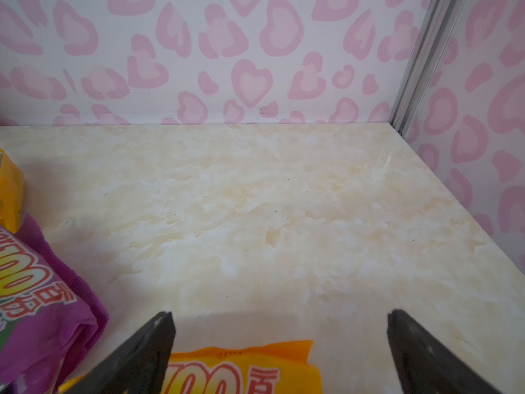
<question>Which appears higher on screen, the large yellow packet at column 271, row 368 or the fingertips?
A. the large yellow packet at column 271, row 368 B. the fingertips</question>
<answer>B</answer>
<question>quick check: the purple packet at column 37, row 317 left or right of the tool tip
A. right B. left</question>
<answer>B</answer>
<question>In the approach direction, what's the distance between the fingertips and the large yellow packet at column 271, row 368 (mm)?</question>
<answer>7 millimeters.</answer>
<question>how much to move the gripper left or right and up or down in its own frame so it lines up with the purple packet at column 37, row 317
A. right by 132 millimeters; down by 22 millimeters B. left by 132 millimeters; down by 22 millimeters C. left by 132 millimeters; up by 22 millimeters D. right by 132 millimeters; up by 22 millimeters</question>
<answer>B</answer>
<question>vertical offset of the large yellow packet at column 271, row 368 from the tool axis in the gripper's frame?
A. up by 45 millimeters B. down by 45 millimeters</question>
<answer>B</answer>
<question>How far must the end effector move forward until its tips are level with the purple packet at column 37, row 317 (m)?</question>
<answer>0.020 meters.</answer>
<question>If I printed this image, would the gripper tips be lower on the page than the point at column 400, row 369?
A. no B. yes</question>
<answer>A</answer>
